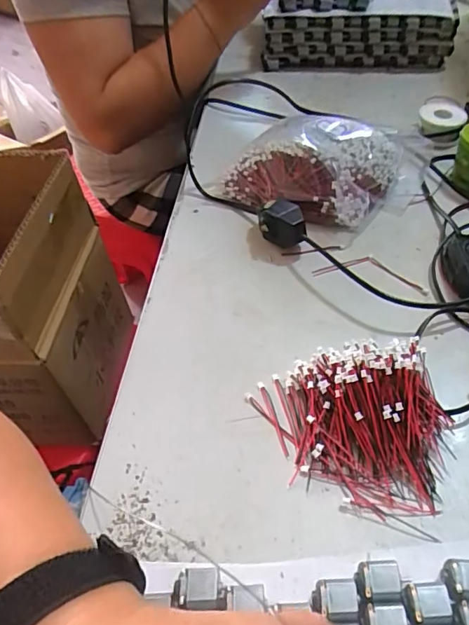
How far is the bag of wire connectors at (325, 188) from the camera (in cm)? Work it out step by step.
Endpoints: (254, 139), (404, 209)
Real span ≈ 16.5 cm
Apparent span = √((404 − 254)² + (209 − 139)²) = 166 px
Focal length ≈ 480 px
Depth = focal length × real span / apparent span = 480 × 16.5 / 166 = 47.7 cm
